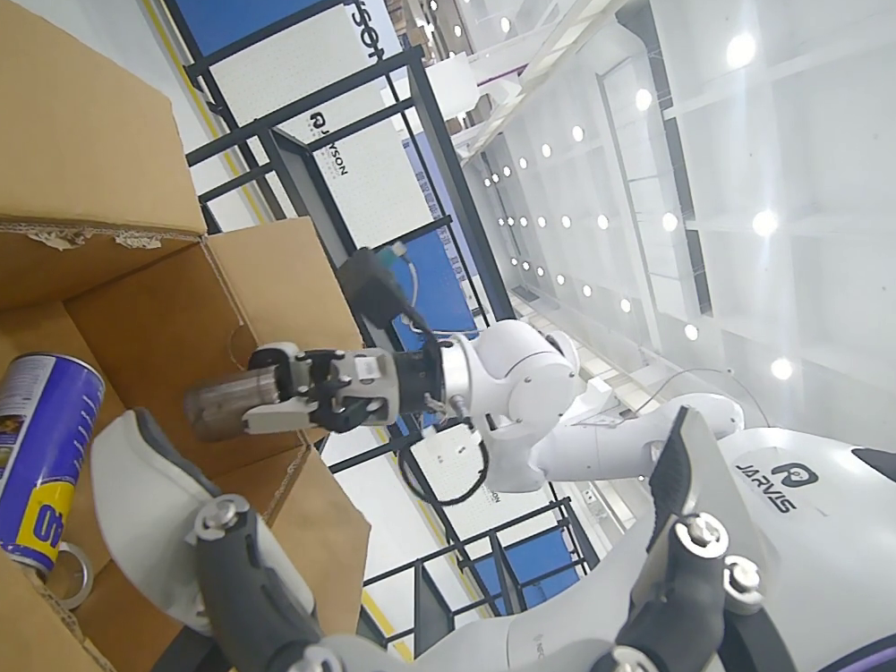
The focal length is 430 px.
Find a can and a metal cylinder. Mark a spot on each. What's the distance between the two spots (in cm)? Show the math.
Can: pixel (19, 472), depth ≈ 24.4 cm
Metal cylinder: pixel (214, 410), depth ≈ 32.3 cm
Difference across the image ≈ 8.8 cm
Depth difference = 32.3 - 24.4 = 7.9 cm
Straight-line distance = sqrt(difference across the image^2 + depth difference^2) = sqrt(8.8^2 + 7.9^2) = 11.8 cm
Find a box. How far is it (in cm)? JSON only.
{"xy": [63, 233], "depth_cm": 23.3}
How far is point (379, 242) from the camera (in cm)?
295.3
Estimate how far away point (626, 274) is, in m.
6.01
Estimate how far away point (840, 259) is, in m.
3.77
